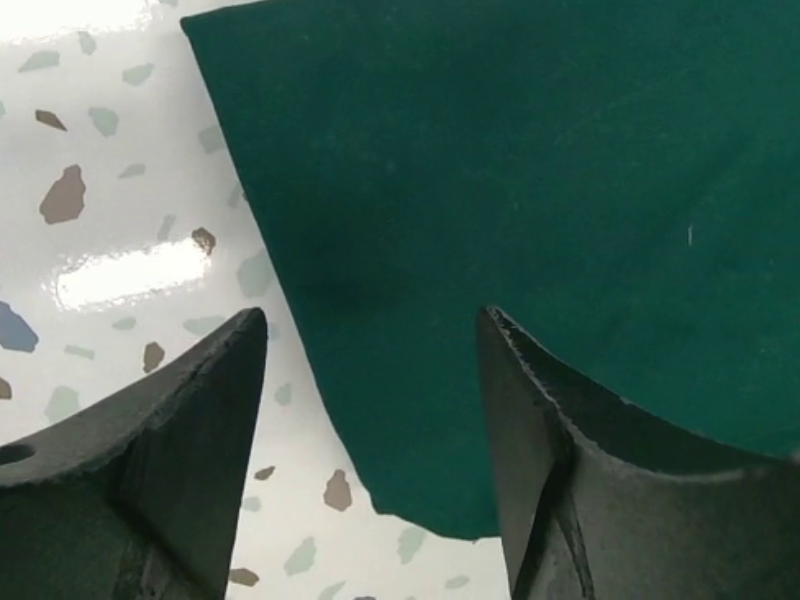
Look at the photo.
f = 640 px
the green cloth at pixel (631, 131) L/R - Right.
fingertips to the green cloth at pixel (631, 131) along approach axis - 7.6 centimeters.
